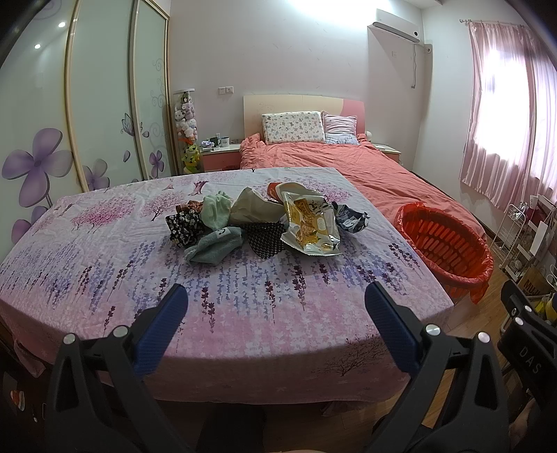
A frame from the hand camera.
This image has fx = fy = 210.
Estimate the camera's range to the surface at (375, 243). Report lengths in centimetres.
It's about 35 centimetres away.
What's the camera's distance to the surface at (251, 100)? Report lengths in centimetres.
207 centimetres.
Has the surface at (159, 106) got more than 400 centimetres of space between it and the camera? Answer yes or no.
No.
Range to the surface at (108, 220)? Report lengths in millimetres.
Depth: 412 millimetres.
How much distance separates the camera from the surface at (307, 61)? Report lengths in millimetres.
1928 millimetres.
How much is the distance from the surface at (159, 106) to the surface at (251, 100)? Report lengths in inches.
Close to 40 inches.
